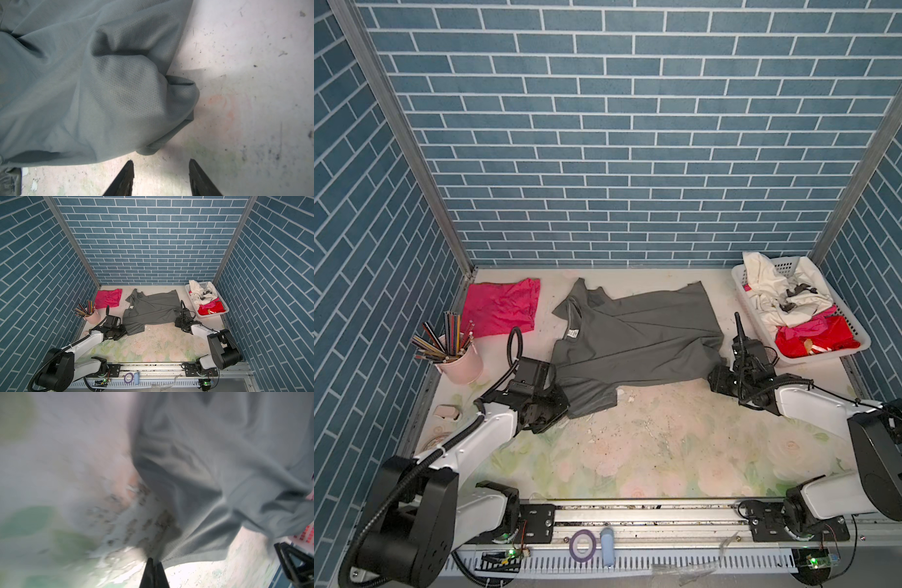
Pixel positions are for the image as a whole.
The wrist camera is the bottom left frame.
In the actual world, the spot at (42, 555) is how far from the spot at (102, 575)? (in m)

Approx. 0.049 m.

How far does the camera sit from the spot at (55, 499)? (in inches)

Approx. 2.8 in.

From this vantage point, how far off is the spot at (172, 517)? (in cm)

Approx. 12.3 cm.

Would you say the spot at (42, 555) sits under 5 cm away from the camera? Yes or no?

No.

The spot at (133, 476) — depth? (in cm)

Approx. 9.1 cm.

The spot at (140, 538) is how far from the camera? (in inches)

Approx. 4.3 in.

